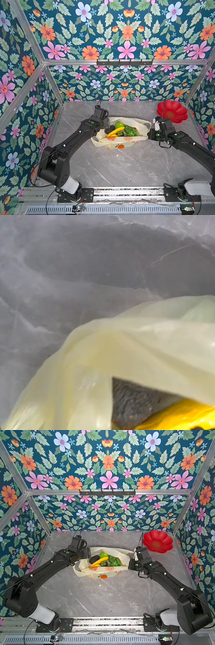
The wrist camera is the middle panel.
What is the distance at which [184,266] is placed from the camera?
283 mm

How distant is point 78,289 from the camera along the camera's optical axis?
0.261m

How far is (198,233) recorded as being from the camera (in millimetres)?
294

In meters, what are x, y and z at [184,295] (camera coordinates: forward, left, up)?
(0.278, -0.088, 0.030)

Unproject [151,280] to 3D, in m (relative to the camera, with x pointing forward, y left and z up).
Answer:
(0.275, -0.050, 0.046)

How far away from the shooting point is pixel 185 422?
0.185m

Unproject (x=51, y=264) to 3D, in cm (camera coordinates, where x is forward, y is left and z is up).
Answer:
(26.2, 6.3, 6.1)

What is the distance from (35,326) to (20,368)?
4.1cm

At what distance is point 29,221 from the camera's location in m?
0.267

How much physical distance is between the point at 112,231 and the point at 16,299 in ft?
0.436

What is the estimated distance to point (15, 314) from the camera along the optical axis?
24.7 centimetres

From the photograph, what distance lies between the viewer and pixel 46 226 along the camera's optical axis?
26.9 cm

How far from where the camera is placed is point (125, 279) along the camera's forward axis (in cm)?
27.0

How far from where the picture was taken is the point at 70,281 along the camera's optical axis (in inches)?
10.28
